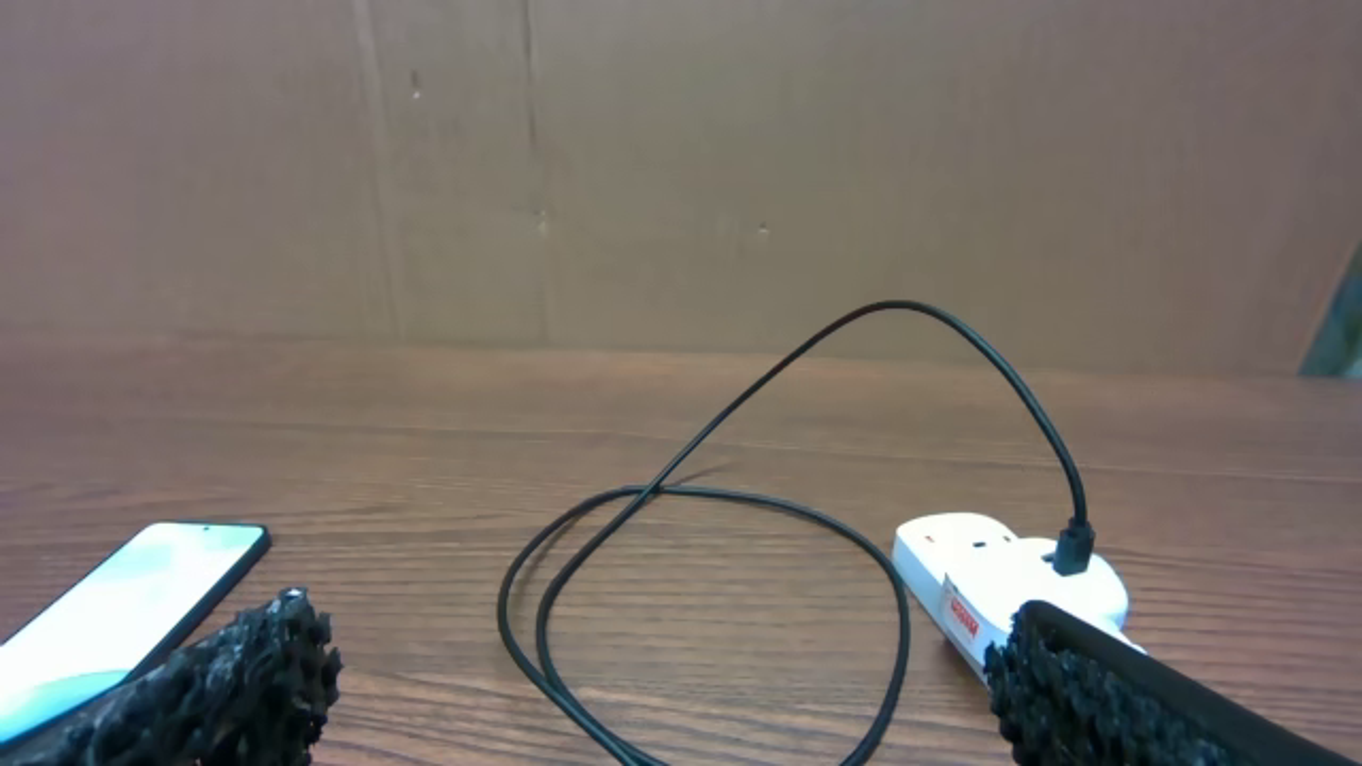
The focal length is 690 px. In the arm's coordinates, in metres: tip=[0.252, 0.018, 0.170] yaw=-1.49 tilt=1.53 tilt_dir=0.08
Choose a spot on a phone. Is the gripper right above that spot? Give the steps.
Phone: pixel (124, 615)
Where the gripper would land: below the image
Gap right in the image ~ -0.268 m
Gap up in the image ~ 0.174 m
Image right, in the arm's axes = (cos(yaw), sin(yaw)) = (cos(-1.49), sin(-1.49)) = (0.081, -0.997)
Image up, in the arm's axes = (-sin(yaw), cos(yaw)) = (0.997, 0.081)
Move = gap right * image right + gap up * image up = -0.268 * (0.081, -0.997) + 0.174 * (0.997, 0.081) = (0.152, 0.281) m
Goal = tip + move = (0.252, 0.018) + (0.152, 0.281) = (0.404, 0.299) m
Length of the move = sqrt(0.152**2 + 0.281**2) = 0.319 m
Lined up (within 0.02 m)? 0.319 >= 0.02, so no
